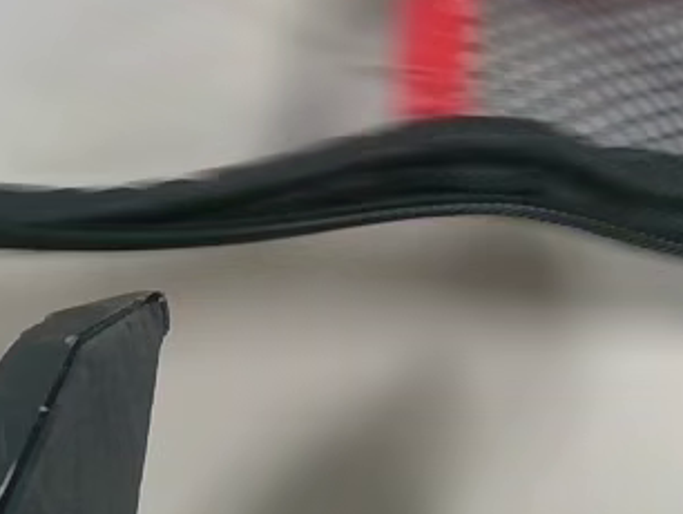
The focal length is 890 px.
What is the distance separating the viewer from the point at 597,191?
0.433 feet

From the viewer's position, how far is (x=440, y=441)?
0.399 ft

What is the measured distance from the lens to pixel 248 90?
0.453 ft

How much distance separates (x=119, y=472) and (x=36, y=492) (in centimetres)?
1.9

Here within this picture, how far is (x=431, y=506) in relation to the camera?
0.391 ft

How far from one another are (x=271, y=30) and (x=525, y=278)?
5.8cm

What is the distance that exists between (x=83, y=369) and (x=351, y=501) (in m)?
0.05

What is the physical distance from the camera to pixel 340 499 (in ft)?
0.39

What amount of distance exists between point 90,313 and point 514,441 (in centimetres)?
6.1

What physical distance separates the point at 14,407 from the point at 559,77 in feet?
0.34

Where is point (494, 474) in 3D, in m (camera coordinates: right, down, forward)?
(0.021, 0.030, 0.120)

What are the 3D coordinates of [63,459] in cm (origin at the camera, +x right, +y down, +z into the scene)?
(-2.2, 1.6, 7.1)

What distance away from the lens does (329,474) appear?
0.392ft

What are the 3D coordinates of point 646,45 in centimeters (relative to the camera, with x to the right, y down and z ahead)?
(5.1, -3.5, 14.5)

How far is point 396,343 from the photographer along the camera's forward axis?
124 mm

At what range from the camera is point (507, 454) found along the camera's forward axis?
12.1cm

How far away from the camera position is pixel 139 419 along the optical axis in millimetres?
93
